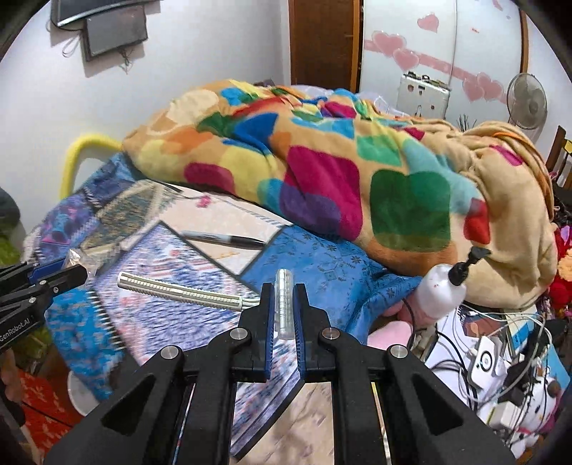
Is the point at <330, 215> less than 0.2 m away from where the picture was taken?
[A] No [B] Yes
[A]
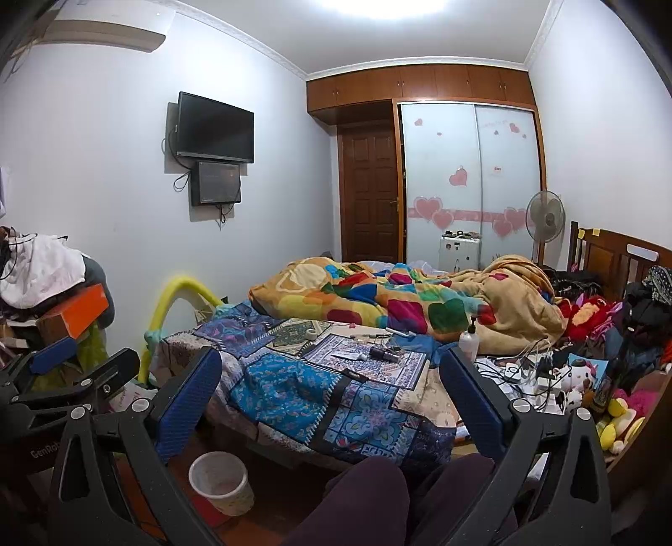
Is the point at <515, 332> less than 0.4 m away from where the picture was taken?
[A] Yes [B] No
[B]
